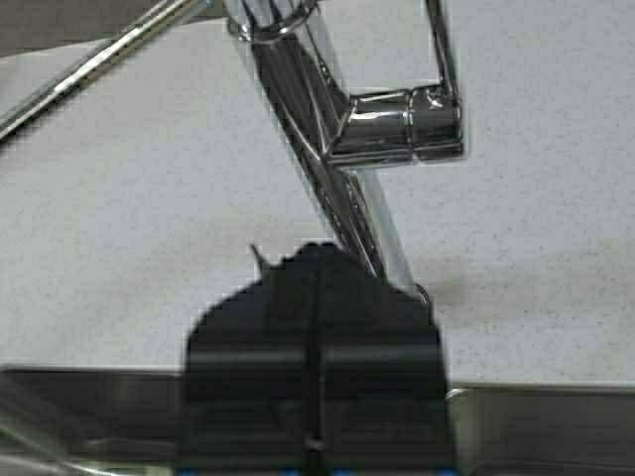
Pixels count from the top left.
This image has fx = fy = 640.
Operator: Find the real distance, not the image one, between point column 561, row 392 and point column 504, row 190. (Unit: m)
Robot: 0.164 meters
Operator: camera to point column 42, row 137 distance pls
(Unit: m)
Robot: 0.713 meters
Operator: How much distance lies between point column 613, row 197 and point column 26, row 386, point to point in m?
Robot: 0.500 meters
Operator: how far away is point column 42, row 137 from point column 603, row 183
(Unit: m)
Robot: 0.587 meters
